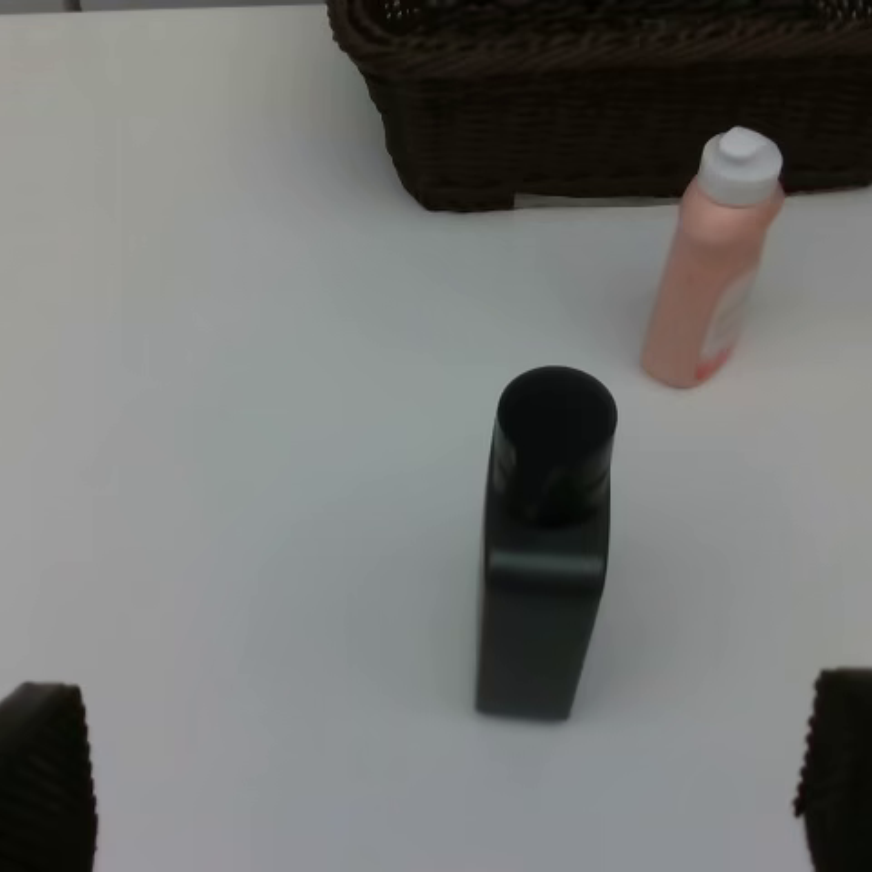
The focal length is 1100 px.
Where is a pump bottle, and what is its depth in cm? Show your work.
Position in the image: (545, 545)
Endpoints: (484, 539), (607, 547)
Size in pixels = √((607 − 484)² + (547 − 539)²) = 123 px
Actual size ≈ 3.3 cm
Distance from the camera = focal length × actual size ÷ size in pixels = 1100 × 3.3 ÷ 123 = 29.5 cm
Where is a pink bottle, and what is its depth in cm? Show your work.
Position in the image: (714, 262)
Endpoints: (670, 244), (757, 273)
Size in pixels = √((757 − 670)² + (273 − 244)²) = 92 px
Actual size ≈ 3.3 cm
Distance from the camera = focal length × actual size ÷ size in pixels = 1100 × 3.3 ÷ 92 = 39.5 cm
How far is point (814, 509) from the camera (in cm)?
43.2
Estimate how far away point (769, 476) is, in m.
0.44
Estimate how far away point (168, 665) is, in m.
0.39
